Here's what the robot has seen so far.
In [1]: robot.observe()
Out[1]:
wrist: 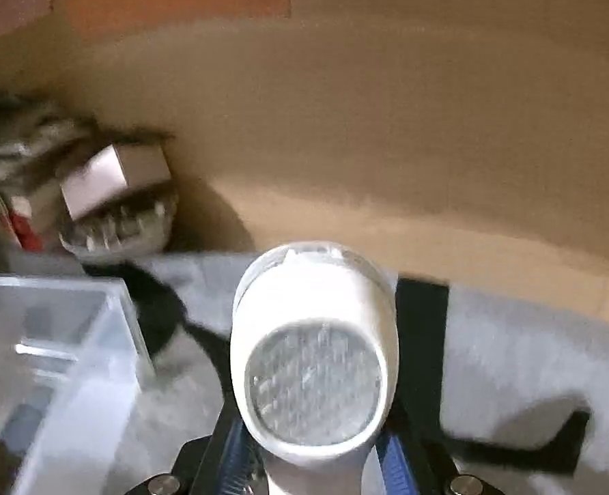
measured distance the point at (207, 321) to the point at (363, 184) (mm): 168
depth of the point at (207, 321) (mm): 301
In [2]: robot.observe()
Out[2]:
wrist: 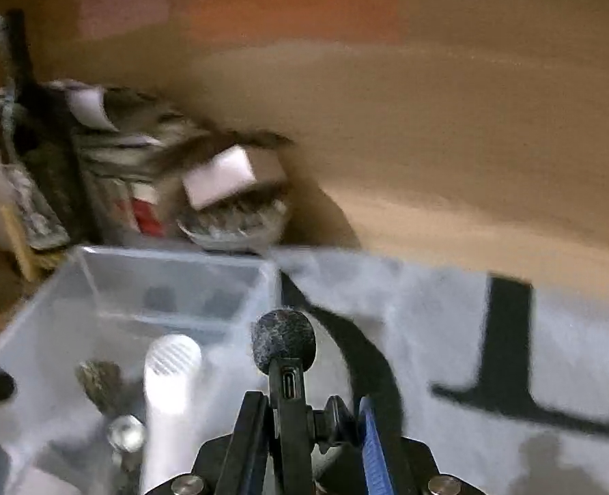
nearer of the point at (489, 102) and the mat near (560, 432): mat near (560, 432)
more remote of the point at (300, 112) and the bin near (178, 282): point at (300, 112)
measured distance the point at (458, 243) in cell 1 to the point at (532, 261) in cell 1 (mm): 71
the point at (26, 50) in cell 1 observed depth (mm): 342
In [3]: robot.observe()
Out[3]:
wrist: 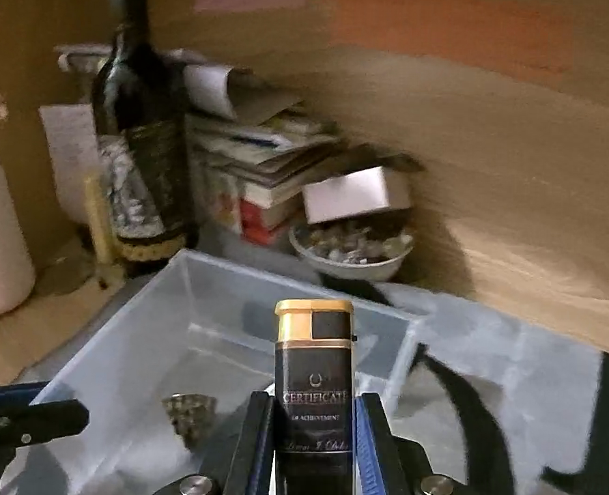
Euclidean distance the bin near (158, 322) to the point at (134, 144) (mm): 132
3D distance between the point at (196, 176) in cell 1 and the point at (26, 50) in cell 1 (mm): 251
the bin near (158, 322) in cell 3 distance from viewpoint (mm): 264
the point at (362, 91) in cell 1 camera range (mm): 304
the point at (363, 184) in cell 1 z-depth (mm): 347
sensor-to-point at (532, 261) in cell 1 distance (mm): 334
